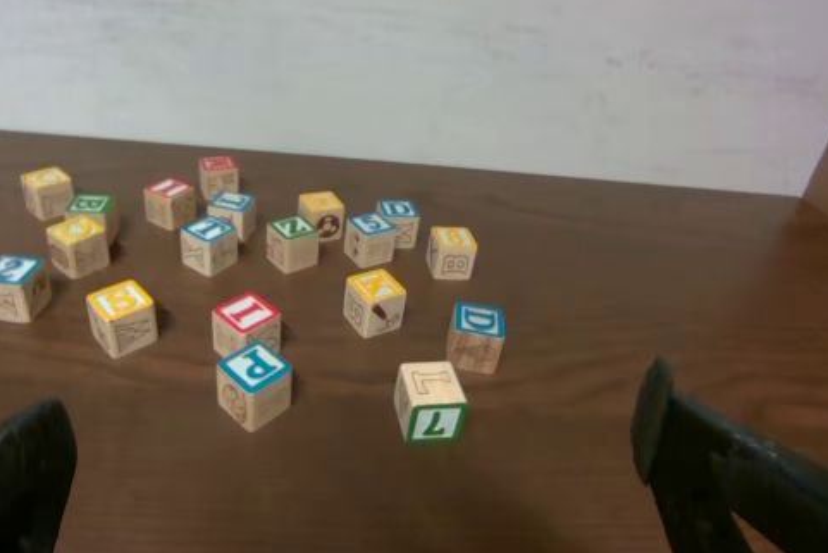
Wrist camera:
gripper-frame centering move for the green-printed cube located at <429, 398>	0.04 m right, 0.12 m down
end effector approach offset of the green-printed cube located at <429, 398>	0.16 m
